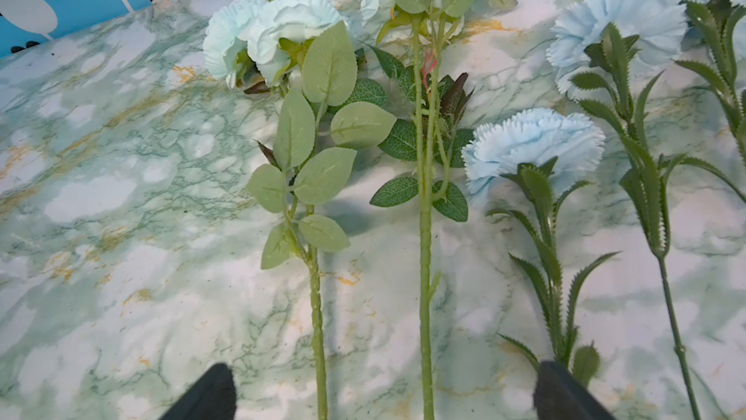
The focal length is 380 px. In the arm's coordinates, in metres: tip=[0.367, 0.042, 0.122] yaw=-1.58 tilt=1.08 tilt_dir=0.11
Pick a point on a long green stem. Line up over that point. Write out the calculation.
Long green stem: pixel (678, 346)
Where the gripper would land: (423, 414)
Error right in the image ≈ 0.118 m
Error up in the image ≈ 0.025 m
Image right, in the arm's axes = (cos(yaw), sin(yaw)) = (cos(-1.58), sin(-1.58)) = (-0.009, -1.000)
Image up, in the arm's axes = (-sin(yaw), cos(yaw)) = (1.000, -0.009)
Move = error right · image right + error up · image up = 0.118 · (-0.009, -1.000) + 0.025 · (1.000, -0.009) = (0.024, -0.118) m
New position = tip + move = (0.367, 0.042) + (0.024, -0.118) = (0.391, -0.076) m
Distance to move = √(0.024² + (-0.118)²) = 0.120 m
Already lined up (within 0.02 m)? 0.120 ≥ 0.02, so no
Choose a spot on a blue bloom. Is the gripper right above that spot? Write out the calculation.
Blue bloom: pixel (537, 134)
Where the gripper would land: (423, 414)
Error right in the image ≈ 0.068 m
Error up in the image ≈ 0.108 m
Image right, in the arm's axes = (cos(yaw), sin(yaw)) = (cos(-1.58), sin(-1.58)) = (-0.009, -1.000)
Image up, in the arm's axes = (-sin(yaw), cos(yaw)) = (1.000, -0.009)
Move = error right · image right + error up · image up = 0.068 · (-0.009, -1.000) + 0.108 · (1.000, -0.009) = (0.107, -0.069) m
New position = tip + move = (0.367, 0.042) + (0.107, -0.069) = (0.474, -0.027) m
Distance to move = √(0.107² + (-0.069)²) = 0.127 m
Lined up (within 0.02 m)? 0.127 ≥ 0.02, so no
